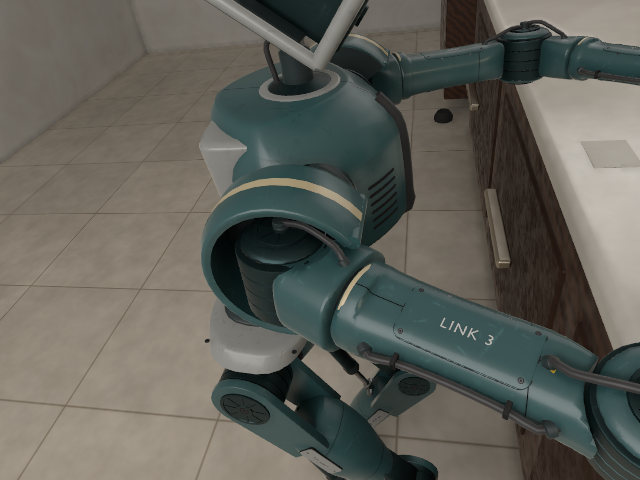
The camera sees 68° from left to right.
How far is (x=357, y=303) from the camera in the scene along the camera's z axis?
37.8 cm

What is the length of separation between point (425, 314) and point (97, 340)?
1920 millimetres

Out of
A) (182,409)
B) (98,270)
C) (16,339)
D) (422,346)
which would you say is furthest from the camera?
(98,270)

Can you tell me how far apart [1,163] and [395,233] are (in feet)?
10.030

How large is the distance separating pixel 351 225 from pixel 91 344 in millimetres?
1868

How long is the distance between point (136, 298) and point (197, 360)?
524 mm

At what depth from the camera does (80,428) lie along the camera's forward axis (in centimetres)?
164.0

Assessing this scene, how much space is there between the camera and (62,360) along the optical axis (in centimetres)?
189.8

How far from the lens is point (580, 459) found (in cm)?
79.4

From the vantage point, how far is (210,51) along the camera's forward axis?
5079 millimetres

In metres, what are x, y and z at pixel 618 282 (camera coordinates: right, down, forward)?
(0.404, 0.058, 0.637)

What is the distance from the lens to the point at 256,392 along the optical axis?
0.727 metres

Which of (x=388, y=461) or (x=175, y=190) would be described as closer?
(x=388, y=461)

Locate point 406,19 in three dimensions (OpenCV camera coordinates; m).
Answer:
(0.858, -2.188, 4.671)

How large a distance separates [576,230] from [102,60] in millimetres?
4928

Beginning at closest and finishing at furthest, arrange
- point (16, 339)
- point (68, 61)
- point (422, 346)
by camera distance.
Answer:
1. point (422, 346)
2. point (16, 339)
3. point (68, 61)

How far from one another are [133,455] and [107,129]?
2926 millimetres

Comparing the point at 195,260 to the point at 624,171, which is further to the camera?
the point at 195,260

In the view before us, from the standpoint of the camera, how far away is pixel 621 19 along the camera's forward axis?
4.724 ft

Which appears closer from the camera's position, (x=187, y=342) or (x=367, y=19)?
(x=187, y=342)

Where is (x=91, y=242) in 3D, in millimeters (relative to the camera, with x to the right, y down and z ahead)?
(-1228, 13, 2529)

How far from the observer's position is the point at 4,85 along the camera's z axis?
353.3 centimetres

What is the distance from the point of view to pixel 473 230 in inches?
85.95
